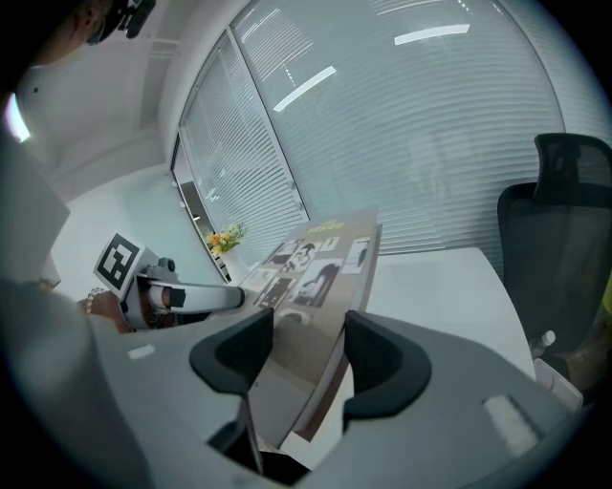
Is there a book in view? Return a boolean.
Answer:
true
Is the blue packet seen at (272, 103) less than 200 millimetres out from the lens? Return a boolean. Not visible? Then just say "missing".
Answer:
missing
